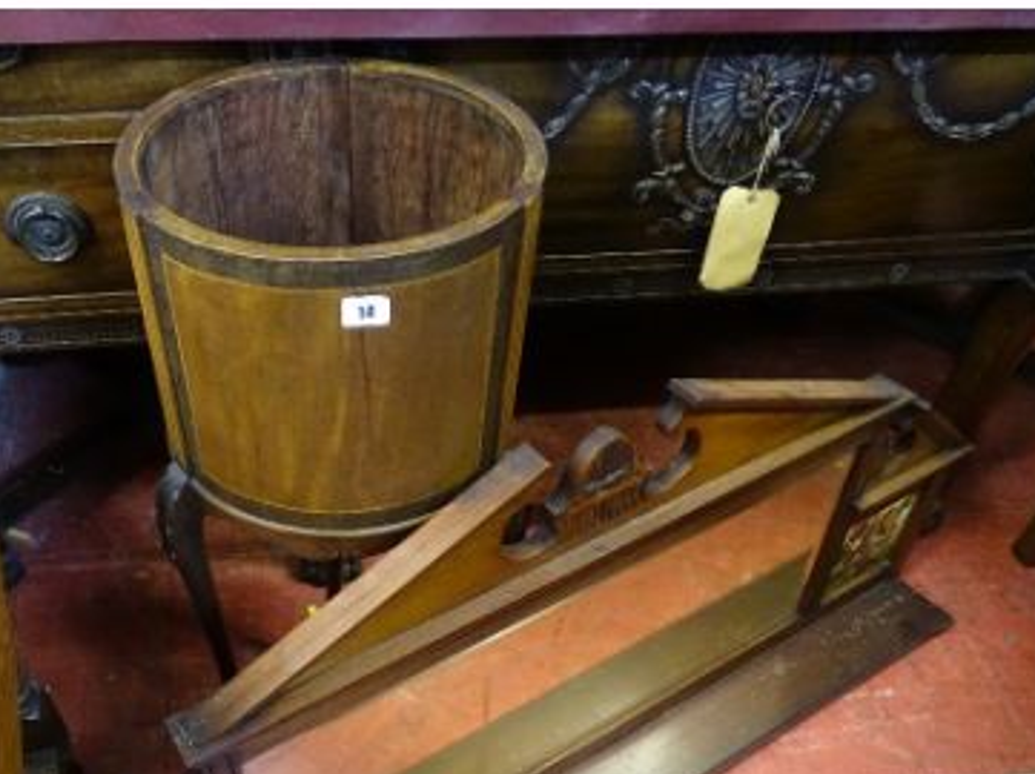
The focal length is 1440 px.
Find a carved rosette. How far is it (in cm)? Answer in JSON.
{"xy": [741, 127], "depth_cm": 123.4}
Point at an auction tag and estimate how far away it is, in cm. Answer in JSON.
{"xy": [738, 236], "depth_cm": 130.4}
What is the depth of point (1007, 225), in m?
1.378
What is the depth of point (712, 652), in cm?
147.2
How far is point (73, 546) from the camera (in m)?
1.613
